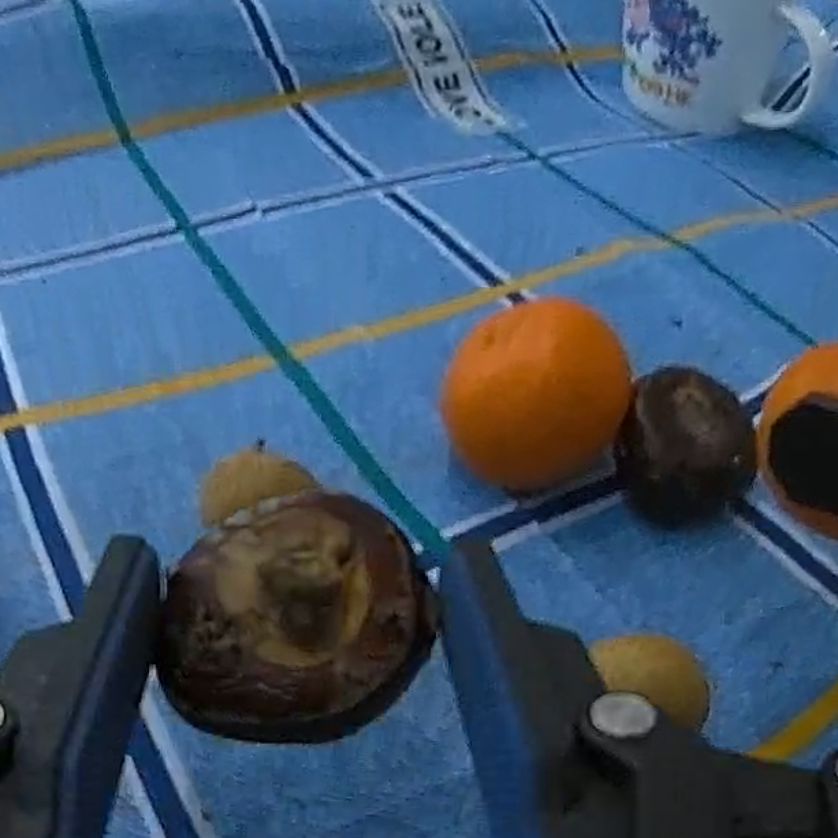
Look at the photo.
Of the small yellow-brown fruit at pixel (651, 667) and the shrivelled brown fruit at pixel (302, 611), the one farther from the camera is the small yellow-brown fruit.
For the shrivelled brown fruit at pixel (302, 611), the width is 0.040 meters.
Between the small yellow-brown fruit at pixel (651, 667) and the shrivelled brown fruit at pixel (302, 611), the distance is 0.072 meters.
